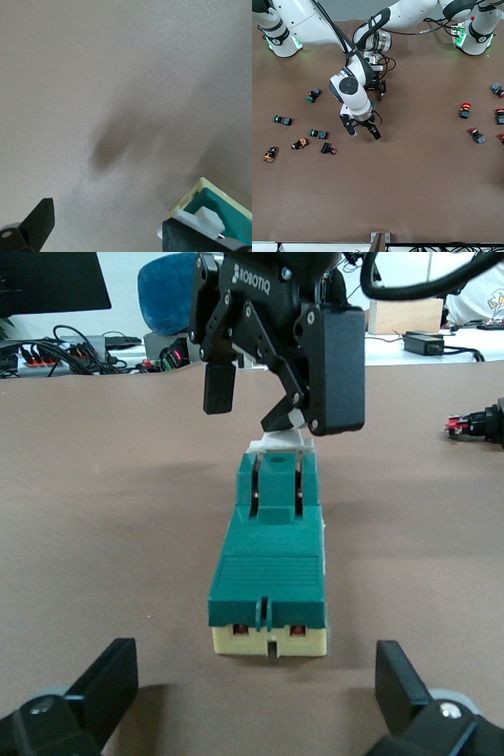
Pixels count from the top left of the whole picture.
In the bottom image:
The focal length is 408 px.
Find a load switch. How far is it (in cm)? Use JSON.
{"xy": [267, 567], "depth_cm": 16.1}
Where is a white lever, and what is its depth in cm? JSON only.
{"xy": [280, 442], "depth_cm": 23.7}
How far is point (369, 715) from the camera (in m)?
0.14
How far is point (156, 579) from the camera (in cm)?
20.7
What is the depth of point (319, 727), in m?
0.13
